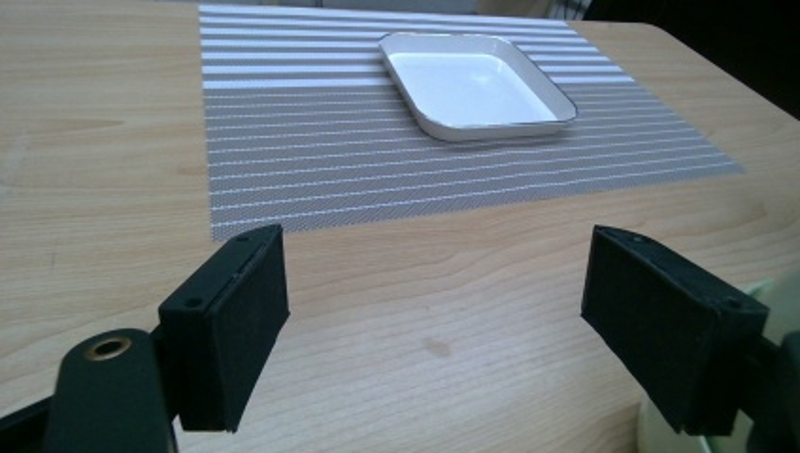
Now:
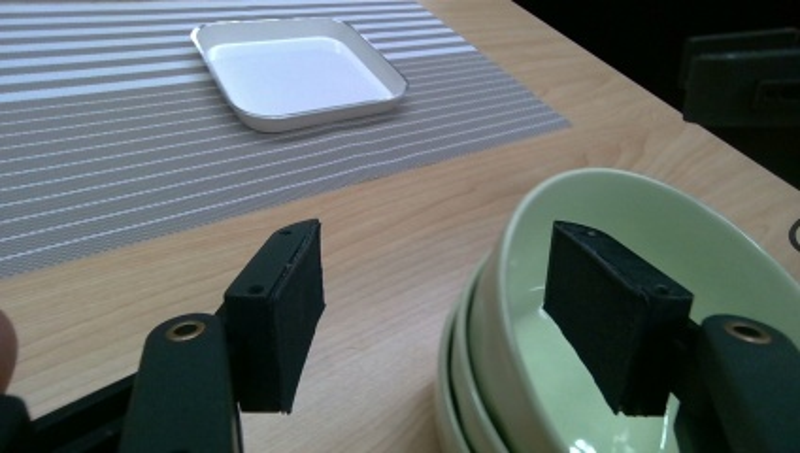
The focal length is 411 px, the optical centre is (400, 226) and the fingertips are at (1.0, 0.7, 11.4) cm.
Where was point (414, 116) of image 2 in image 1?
[578, 141]
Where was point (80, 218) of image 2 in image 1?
[282, 197]
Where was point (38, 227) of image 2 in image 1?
[247, 201]
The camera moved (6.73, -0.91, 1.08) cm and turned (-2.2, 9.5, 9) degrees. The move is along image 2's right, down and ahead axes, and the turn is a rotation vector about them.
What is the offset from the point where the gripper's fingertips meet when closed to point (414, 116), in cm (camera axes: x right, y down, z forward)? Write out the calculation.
Same point in image 1: (578, 141)
Lens distortion: small
With the camera's turn undone = (578, 141) rotated by (2.2, -9.5, -9) degrees = (488, 109)
Parallax in x = 488 - 414 = 74 px
Pixels from centre = 488 - 400 = 88 px
Depth = (focal length · move right - pixels from centre · move ahead) / parallax = (411 · 6.73 - 88 · 1.08) / 74 = (2766.03 - 95.04) / 74 = 2670.99 / 74 = 36.1 cm
Right of the camera = (x - centre x) · depth / focal length = (414 - 400) · 36.1 / 411 = 1.2 cm
Down from the camera = (y - centre y) · depth / focal length = (116 - 226) · 36.1 / 411 = -9.7 cm
From the fingertips = (right, down, depth) - fingertips = (1.2, -9.7, 36.1) - (1.0, 0.7, 11.4) = (0.2, -10.4, 24.7) cm
Would the fingertips close on that exact spot? no
